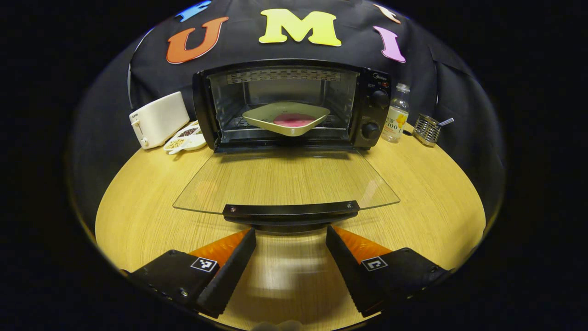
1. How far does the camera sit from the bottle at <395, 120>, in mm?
approx. 272 mm
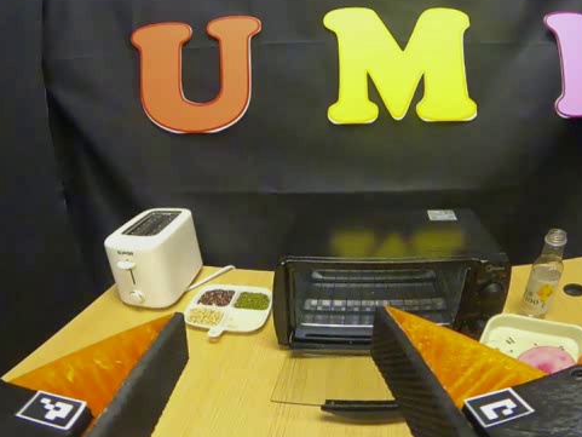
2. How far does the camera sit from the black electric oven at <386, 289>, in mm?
approx. 640 mm
